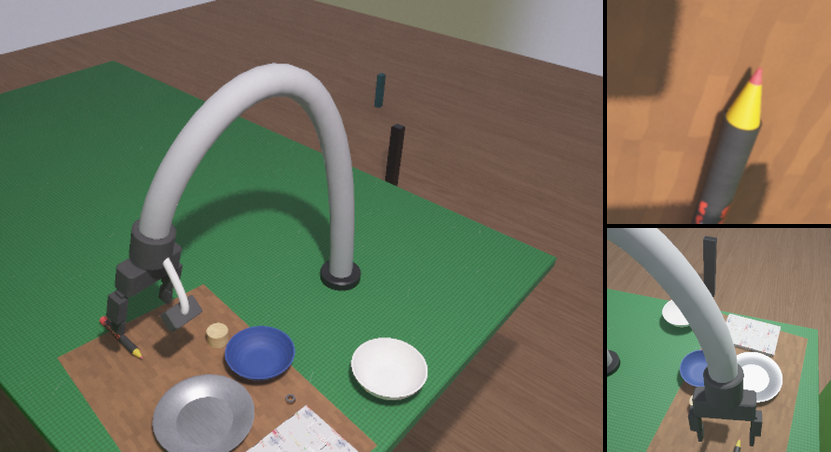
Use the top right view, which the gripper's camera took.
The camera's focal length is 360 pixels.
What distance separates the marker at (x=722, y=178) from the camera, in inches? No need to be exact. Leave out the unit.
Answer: 6
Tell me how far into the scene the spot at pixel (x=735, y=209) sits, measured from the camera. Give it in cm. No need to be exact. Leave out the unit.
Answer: 20
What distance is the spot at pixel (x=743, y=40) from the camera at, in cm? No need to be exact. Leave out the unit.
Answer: 14
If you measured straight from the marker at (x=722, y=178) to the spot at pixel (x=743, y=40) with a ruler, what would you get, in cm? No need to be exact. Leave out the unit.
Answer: 6
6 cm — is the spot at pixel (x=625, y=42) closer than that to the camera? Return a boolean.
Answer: false
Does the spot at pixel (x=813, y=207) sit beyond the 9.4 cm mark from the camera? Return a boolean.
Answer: true
